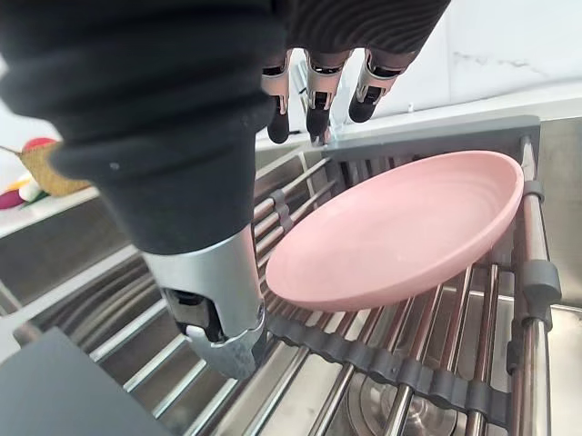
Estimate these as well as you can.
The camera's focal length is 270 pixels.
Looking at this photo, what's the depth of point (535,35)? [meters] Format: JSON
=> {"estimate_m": 0.295}
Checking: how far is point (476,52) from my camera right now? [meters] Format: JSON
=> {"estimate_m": 0.329}
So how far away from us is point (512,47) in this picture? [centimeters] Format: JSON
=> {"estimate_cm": 30.9}
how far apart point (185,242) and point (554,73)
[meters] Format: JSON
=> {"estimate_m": 0.438}
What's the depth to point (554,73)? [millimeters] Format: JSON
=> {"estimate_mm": 298}
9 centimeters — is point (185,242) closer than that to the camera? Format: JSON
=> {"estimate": true}
